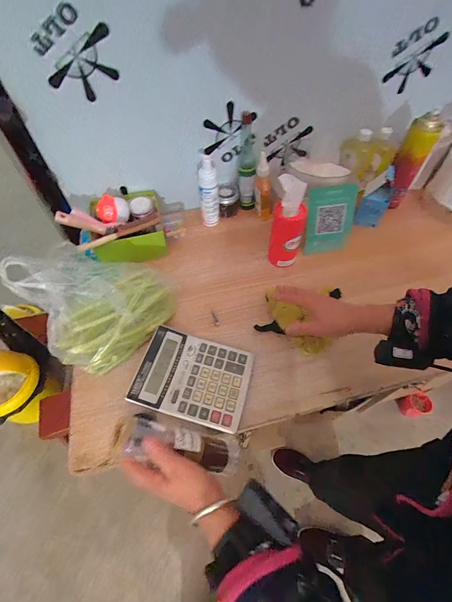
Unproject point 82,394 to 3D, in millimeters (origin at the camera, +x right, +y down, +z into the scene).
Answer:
(-262, 170, 514)

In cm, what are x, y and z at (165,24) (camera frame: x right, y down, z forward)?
(-12.6, -57.8, 58.9)

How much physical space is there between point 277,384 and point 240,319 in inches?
6.07

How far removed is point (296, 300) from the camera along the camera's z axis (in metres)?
0.486

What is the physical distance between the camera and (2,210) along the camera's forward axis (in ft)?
2.108

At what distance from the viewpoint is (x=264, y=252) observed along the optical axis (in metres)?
0.702

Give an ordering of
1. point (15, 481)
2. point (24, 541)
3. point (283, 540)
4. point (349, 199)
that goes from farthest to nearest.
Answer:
1. point (15, 481)
2. point (24, 541)
3. point (349, 199)
4. point (283, 540)

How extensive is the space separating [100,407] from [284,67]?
0.855 meters

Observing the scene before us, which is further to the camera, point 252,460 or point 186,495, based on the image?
point 252,460

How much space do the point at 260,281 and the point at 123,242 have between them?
12.71 inches

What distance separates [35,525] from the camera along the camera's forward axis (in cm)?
95.9

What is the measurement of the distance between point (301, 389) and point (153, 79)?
79.5 centimetres

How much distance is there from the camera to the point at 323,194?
25.34 inches

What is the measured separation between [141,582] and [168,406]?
83.5 cm

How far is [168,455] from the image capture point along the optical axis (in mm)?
354

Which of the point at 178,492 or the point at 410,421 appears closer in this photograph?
the point at 178,492

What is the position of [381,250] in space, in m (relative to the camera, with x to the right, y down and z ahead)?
(0.404, -0.132, 0.735)

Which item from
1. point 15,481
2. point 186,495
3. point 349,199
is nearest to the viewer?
point 186,495

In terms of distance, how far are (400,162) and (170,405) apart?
0.822 m

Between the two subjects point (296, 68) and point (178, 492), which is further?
point (296, 68)

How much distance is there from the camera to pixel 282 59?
642mm

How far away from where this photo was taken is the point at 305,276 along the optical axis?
2.213 feet

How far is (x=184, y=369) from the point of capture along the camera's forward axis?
1.702ft
